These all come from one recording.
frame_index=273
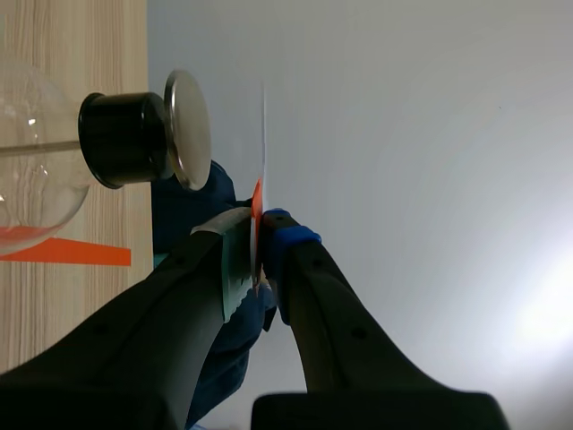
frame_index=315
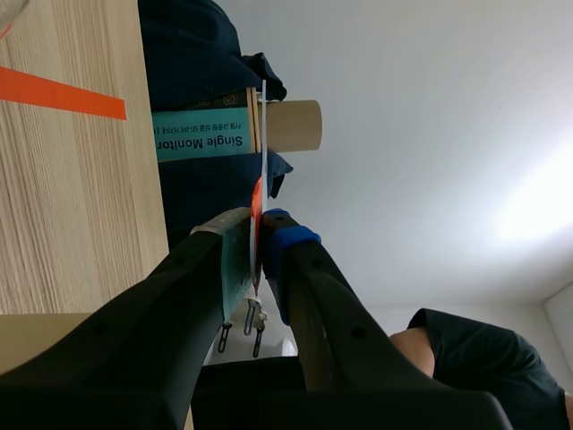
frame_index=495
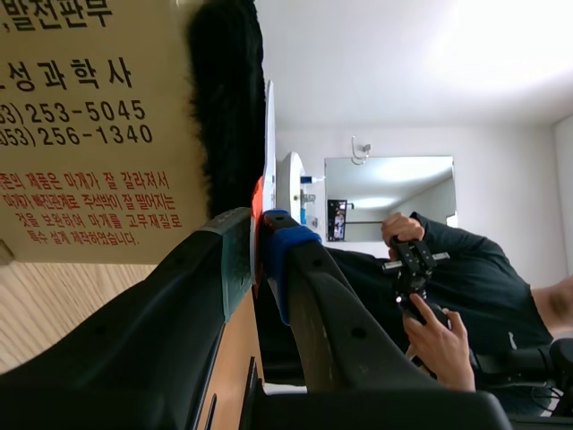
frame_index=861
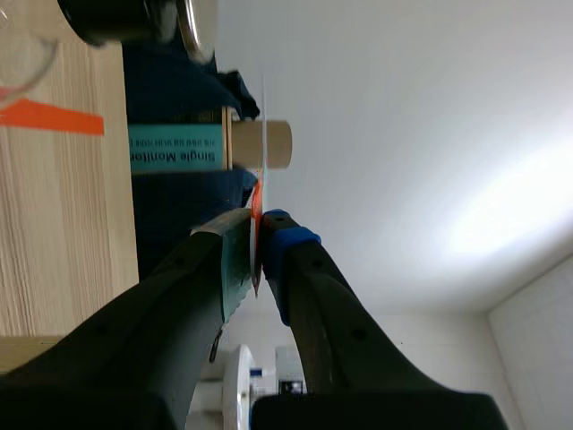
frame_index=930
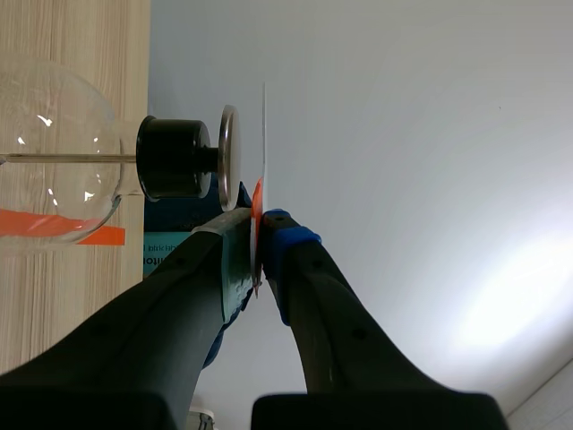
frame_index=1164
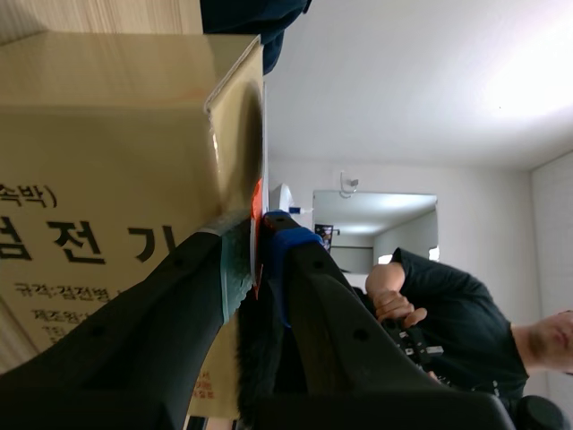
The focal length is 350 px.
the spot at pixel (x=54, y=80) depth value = 110 mm
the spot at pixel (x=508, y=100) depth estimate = 1558 mm
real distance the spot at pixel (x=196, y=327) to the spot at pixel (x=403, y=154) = 2326 mm
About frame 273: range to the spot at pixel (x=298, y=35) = 784 mm
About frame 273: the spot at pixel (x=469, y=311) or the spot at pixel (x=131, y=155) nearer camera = The spot at pixel (x=131, y=155)
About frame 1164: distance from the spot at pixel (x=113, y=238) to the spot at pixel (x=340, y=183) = 2413 mm
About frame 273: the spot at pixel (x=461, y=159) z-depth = 962 mm
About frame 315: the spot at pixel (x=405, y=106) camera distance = 1011 mm
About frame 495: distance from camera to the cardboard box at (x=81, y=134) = 112 mm
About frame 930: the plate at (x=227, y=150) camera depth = 141 mm
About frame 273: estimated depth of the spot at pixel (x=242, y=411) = 1683 mm
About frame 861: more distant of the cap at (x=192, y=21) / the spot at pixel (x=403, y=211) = The spot at pixel (x=403, y=211)
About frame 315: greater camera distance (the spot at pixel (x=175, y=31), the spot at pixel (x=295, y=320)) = The spot at pixel (x=175, y=31)
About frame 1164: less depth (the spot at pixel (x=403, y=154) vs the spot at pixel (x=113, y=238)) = The spot at pixel (x=113, y=238)
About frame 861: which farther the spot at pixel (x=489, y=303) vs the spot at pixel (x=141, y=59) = The spot at pixel (x=489, y=303)
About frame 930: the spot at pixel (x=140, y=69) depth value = 453 mm
